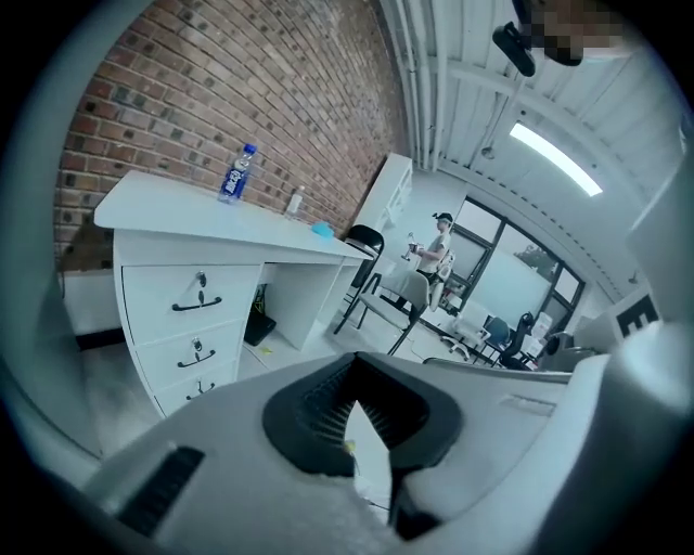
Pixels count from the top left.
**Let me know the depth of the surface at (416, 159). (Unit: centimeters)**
246.3 centimeters

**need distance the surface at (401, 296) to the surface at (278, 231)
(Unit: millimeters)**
1267 millimeters

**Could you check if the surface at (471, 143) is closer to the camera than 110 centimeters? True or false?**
False

